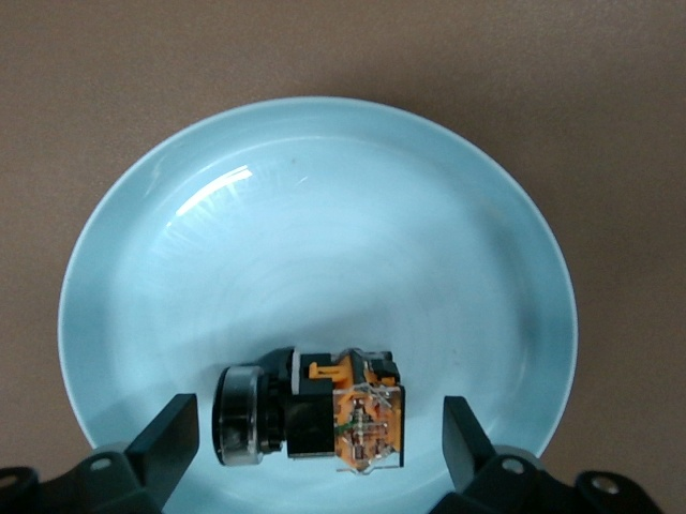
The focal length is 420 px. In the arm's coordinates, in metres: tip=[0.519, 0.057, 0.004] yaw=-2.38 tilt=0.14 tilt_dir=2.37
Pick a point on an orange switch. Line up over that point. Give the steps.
Orange switch: pixel (322, 416)
Going straight down, the gripper lands at: (320, 418)
Offset right in the image ≈ 0.002 m
Offset up in the image ≈ 0.014 m
Image right, in the arm's axes = (cos(yaw), sin(yaw)) = (cos(-2.38), sin(-2.38)) = (-0.724, -0.690)
Image up, in the arm's axes = (-sin(yaw), cos(yaw)) = (0.690, -0.724)
Move = offset right × image right + offset up × image up = 0.002 × (-0.724, -0.690) + 0.014 × (0.690, -0.724) = (0.008, -0.012) m
Goal = tip + move = (0.519, 0.057) + (0.008, -0.012) = (0.527, 0.045) m
Length of the move = √(0.008² + (-0.012)²) = 0.014 m
Lined up before moving (within 0.02 m)? 0.014 < 0.02, so yes
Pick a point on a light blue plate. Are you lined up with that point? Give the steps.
Light blue plate: pixel (322, 214)
Going straight down, the gripper lands at: (320, 418)
Offset right in the image ≈ 0.003 m
Offset up in the image ≈ 0.080 m
Image right, in the arm's axes = (cos(yaw), sin(yaw)) = (cos(-2.38), sin(-2.38)) = (-0.724, -0.690)
Image up, in the arm's axes = (-sin(yaw), cos(yaw)) = (0.690, -0.724)
Move = offset right × image right + offset up × image up = 0.003 × (-0.724, -0.690) + 0.080 × (0.690, -0.724) = (0.053, -0.060) m
Goal = tip + move = (0.519, 0.057) + (0.053, -0.060) = (0.572, -0.003) m
Length of the move = √(0.053² + (-0.060)²) = 0.080 m
Lined up (within 0.02 m)? 0.080 ≥ 0.02, so no
